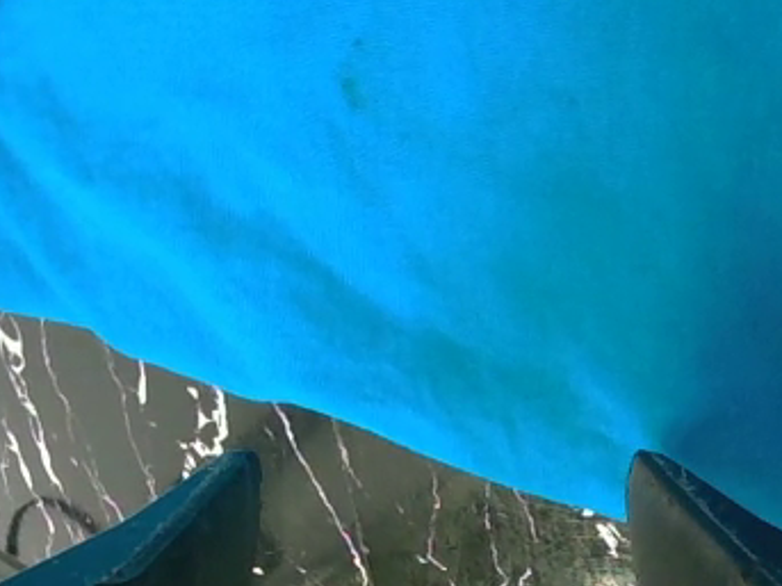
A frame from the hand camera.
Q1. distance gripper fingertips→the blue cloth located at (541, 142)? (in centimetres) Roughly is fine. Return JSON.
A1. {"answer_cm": 6}

